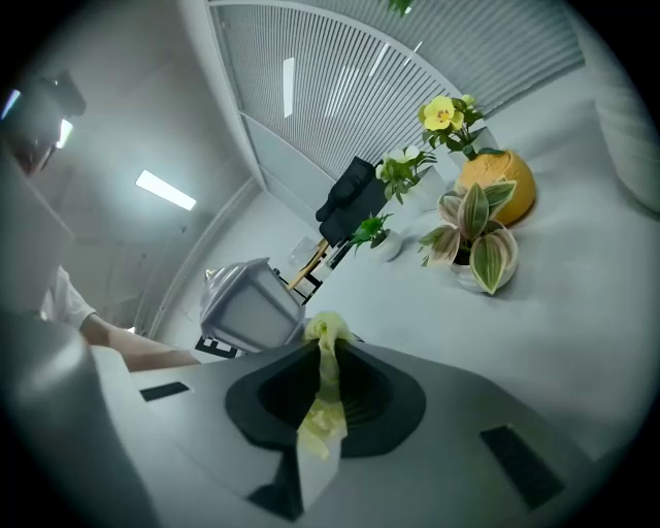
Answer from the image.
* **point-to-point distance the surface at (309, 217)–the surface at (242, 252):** 6 feet
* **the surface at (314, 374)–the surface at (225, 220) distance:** 13 feet
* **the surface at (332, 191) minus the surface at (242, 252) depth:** -7 feet
